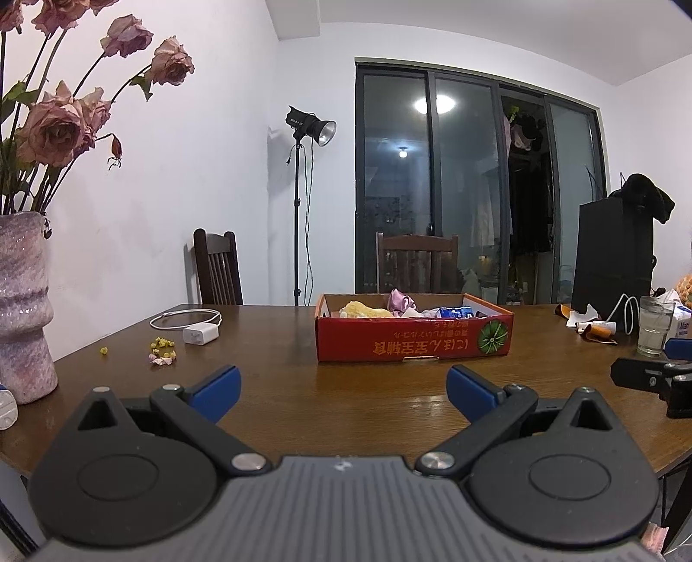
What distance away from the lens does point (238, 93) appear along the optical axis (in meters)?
1.31

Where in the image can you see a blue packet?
(454,311)

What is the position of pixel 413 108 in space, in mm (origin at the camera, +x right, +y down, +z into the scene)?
(527, -1384, 2156)

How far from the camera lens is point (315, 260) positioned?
2.18m

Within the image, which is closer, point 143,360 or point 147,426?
point 147,426

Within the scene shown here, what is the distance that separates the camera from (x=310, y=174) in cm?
209.4

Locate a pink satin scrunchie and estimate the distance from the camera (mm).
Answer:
(401, 300), 647 mm

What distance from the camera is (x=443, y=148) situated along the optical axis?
7.218 feet

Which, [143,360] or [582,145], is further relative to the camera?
[582,145]

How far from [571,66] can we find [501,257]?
6.837 feet

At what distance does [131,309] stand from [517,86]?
9.719 feet

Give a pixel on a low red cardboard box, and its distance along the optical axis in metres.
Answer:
(411, 340), 0.477 metres

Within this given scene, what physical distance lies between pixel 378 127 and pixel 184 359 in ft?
7.30

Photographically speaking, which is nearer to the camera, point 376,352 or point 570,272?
point 376,352

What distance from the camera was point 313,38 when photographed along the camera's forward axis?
76.23 inches

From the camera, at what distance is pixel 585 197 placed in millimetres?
2181

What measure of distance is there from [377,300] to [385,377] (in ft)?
0.91

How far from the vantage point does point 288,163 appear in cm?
205.9

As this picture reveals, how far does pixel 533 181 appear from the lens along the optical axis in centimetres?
229.2

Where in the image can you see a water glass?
(655, 324)

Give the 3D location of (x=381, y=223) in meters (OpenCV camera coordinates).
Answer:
(0.270, -0.482, 2.301)
